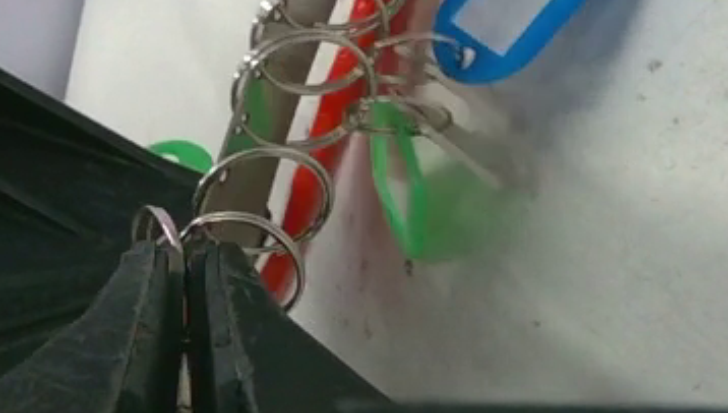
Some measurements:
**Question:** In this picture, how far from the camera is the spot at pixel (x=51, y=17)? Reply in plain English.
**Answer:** The depth is 68.1 centimetres.

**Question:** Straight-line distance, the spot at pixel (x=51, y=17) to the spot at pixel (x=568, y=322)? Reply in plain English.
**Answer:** Estimated: 62.2 centimetres.

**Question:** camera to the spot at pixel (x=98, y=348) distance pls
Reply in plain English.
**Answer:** Roughly 8.9 centimetres from the viewpoint.

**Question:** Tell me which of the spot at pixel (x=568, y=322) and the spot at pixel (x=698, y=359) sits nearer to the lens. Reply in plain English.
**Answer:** I'd say the spot at pixel (x=698, y=359).

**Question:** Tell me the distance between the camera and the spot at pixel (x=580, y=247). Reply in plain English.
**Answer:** 15.5 centimetres or so.

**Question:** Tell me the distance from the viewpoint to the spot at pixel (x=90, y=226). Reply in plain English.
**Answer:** Somewhere near 17.8 centimetres.

